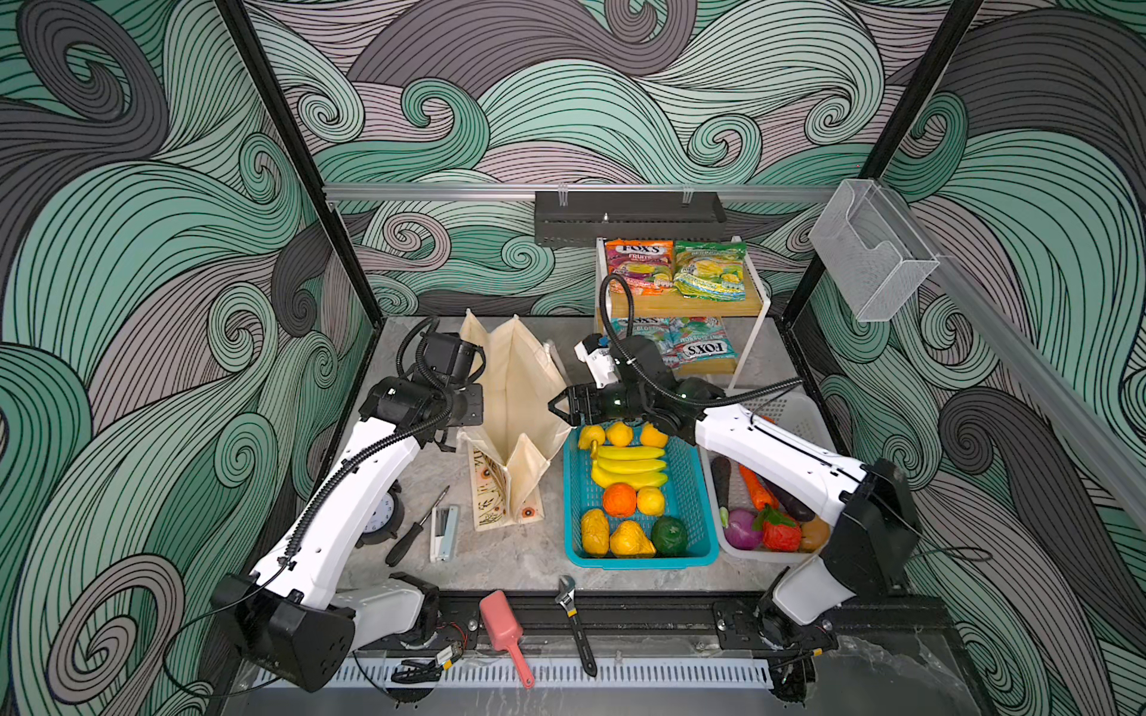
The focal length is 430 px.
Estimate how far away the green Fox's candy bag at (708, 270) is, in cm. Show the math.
Real size ≈ 12.1 cm
Opposite edges: (674, 270), (743, 270)
Size in the image = 743 - 674 = 69 px
Distance from the camera = focal length · real size / size in the image = 430 · 12.1 / 69 = 75.4 cm
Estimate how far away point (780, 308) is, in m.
1.26
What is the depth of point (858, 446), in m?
1.00
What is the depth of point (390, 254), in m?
1.12
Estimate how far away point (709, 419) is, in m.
0.55
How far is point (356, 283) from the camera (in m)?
1.15
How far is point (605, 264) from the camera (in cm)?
83.2
